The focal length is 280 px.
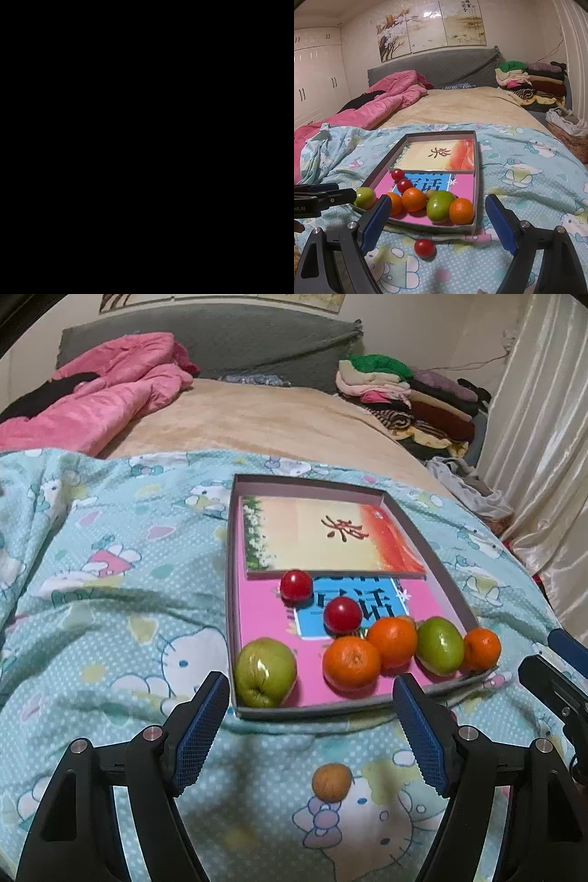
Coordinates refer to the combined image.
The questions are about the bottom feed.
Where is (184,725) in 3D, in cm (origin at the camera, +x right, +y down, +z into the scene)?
(-3.6, 4.3, 7.6)

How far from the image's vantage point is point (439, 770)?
5.9 cm

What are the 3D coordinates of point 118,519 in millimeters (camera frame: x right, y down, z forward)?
(-206, -82, 273)

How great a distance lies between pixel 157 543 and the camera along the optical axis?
25.7 cm

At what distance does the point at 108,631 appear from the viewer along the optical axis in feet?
0.628

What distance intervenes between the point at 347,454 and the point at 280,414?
13.02 inches

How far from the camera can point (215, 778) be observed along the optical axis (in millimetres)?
130

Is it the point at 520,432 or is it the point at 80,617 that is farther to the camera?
the point at 520,432

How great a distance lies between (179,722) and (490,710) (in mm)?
273

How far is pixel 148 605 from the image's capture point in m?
0.208

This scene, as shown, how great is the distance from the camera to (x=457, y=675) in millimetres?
212

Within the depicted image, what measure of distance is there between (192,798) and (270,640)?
0.367 ft

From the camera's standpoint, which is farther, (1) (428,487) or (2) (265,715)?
(1) (428,487)

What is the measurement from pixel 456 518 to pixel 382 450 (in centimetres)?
34.5

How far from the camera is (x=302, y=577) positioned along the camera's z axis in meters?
0.238

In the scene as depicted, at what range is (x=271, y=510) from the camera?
32.8 cm

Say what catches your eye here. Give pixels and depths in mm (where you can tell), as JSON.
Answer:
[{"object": "green fruit", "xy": [265, 678], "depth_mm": 153}, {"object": "shallow grey box", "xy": [232, 583]}, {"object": "picture card", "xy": [332, 534], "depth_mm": 313}, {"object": "small brown fruit", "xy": [331, 781], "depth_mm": 140}]
